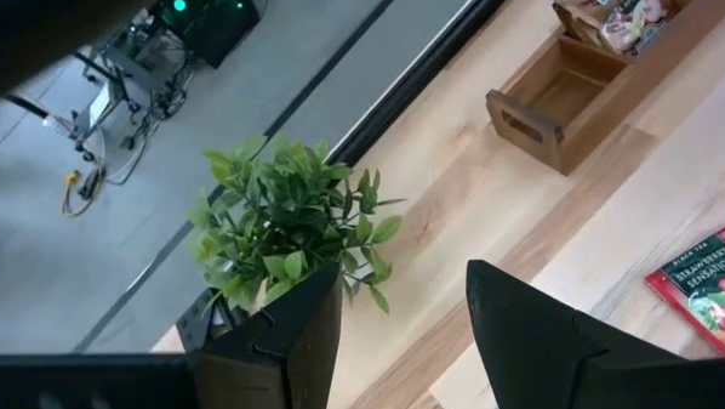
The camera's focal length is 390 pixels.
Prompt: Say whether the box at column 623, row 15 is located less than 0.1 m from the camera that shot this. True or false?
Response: false

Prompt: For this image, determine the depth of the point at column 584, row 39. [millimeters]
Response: About 313 mm.

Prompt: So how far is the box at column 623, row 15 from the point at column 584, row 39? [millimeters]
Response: approx 29 mm

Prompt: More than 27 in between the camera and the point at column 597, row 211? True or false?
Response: false

